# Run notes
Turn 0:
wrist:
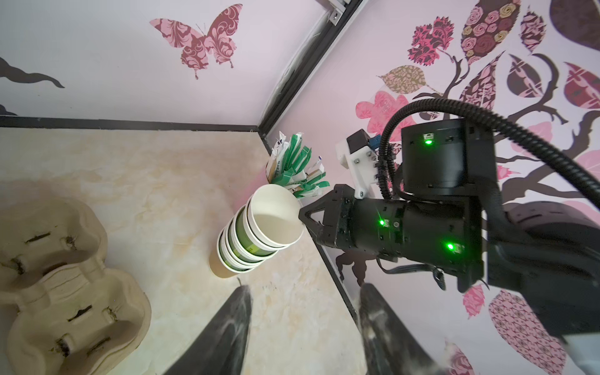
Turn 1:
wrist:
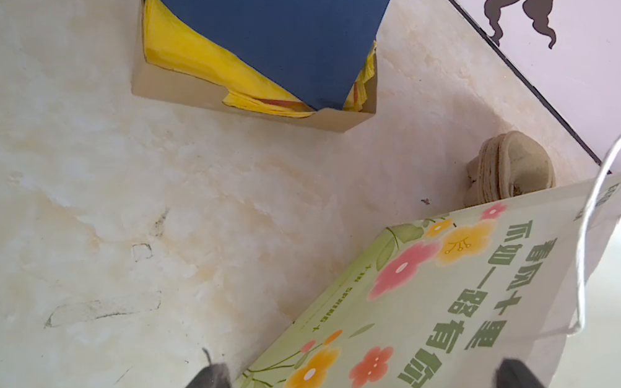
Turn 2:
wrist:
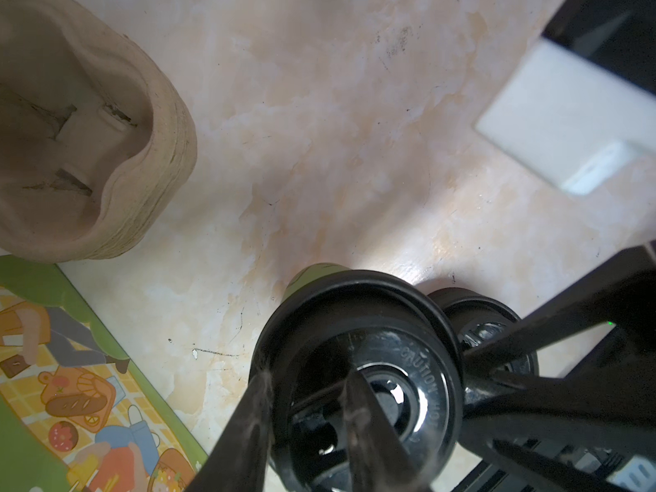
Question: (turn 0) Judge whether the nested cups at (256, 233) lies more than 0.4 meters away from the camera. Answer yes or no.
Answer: No.

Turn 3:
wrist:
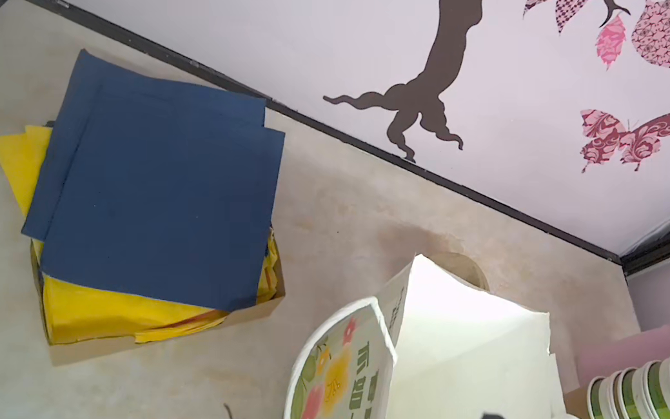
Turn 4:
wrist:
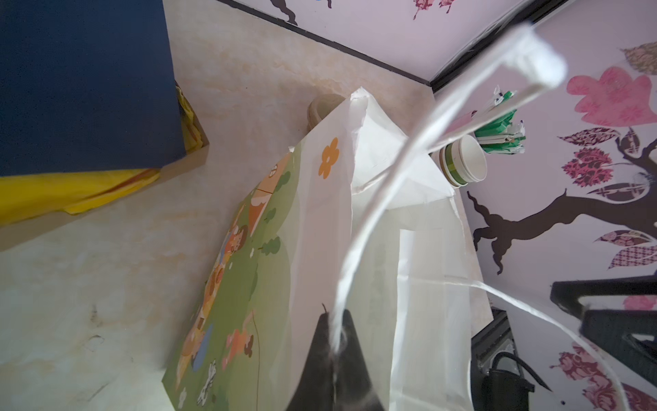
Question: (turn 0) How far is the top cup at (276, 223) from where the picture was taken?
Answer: Roughly 0.322 meters.

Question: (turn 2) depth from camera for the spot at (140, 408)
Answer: Roughly 0.187 meters.

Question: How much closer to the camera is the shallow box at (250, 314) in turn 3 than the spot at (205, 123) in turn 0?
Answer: 0.164 meters.

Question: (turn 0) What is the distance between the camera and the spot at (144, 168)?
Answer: Roughly 0.437 meters.

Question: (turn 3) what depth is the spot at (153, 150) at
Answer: Roughly 0.462 meters.

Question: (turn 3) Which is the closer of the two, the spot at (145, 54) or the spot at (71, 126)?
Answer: The spot at (71, 126).

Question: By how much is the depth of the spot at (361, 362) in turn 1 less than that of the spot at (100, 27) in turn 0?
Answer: 0.092 meters.

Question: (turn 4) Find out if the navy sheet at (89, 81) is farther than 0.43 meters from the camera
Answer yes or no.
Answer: No.

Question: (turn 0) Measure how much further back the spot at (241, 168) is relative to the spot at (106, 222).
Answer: Roughly 0.242 meters.

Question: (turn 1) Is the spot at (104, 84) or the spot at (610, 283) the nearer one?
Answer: The spot at (610, 283).

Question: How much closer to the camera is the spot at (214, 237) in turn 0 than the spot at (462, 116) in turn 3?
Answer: 0.236 meters.

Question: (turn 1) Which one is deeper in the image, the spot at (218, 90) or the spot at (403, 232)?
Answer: The spot at (403, 232).

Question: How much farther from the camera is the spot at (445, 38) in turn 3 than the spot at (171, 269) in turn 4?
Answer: 0.306 meters.

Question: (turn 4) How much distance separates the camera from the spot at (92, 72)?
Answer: Roughly 0.237 meters.

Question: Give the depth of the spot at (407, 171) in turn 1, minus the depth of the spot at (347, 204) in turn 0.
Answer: 0.237 meters.

